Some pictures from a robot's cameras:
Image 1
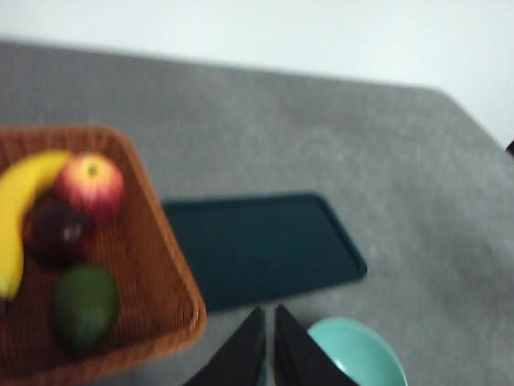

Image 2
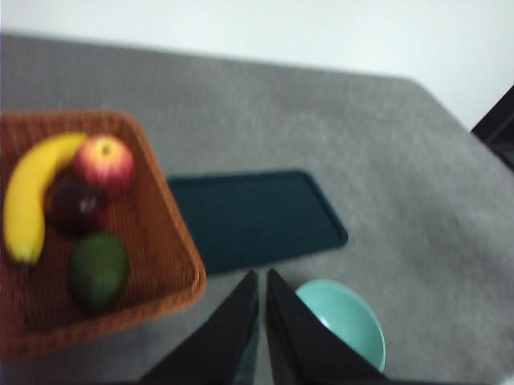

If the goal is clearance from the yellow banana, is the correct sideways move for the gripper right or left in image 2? Right
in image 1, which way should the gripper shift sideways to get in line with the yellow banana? Left
